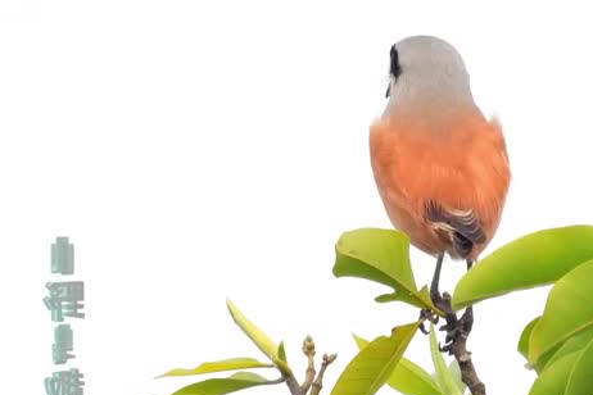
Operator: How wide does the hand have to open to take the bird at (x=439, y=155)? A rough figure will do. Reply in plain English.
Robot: The bird at (x=439, y=155): about 6 centimetres.
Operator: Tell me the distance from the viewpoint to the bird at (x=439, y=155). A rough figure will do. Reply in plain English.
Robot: Maybe 75 centimetres.
